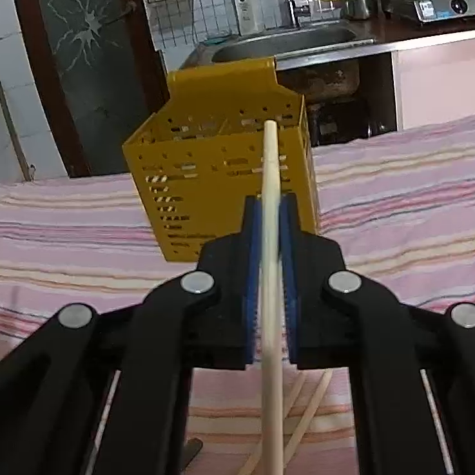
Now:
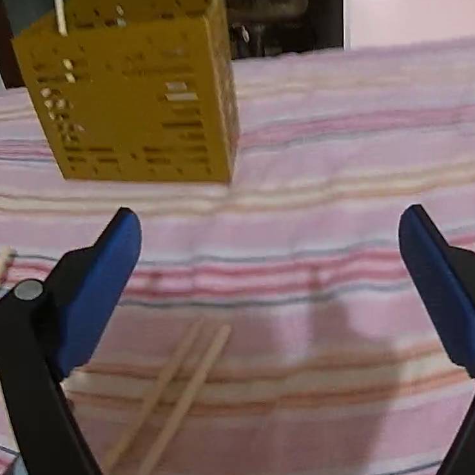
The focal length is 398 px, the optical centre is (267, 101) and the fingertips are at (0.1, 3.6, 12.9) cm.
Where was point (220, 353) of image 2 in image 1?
[326, 393]
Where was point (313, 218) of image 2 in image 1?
[392, 281]
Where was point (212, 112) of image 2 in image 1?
[305, 203]
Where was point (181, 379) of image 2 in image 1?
[294, 415]
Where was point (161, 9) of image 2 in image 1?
[251, 116]
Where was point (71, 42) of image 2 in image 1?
[180, 149]
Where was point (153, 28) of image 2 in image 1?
[253, 136]
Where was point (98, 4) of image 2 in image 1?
[193, 111]
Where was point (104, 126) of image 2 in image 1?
[207, 217]
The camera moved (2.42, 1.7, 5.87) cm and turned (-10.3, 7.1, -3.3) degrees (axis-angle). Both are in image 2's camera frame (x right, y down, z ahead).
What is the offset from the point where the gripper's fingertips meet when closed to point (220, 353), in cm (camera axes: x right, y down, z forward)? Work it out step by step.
In image 1: (326, 393)
Lens distortion: too large to triangulate
Depth ≈ 17.5 cm
Right of the camera ≈ -2.4 cm
Down from the camera ≈ 13.0 cm
Offset = (right, down, depth) - fingertips = (-2.4, 13.0, 17.5) - (0.1, 3.6, 12.9) = (-2.5, 9.4, 4.6) cm
Between the fingers? no
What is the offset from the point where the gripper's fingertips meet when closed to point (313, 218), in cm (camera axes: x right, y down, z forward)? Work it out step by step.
In image 1: (392, 281)
Lens distortion: too large to triangulate
Depth ≈ 25.4 cm
Right of the camera ≈ 3.0 cm
Down from the camera ≈ 7.7 cm
Offset = (right, down, depth) - fingertips = (3.0, 7.7, 25.4) - (0.1, 3.6, 12.9) = (2.9, 4.1, 12.5) cm
Between the fingers? no
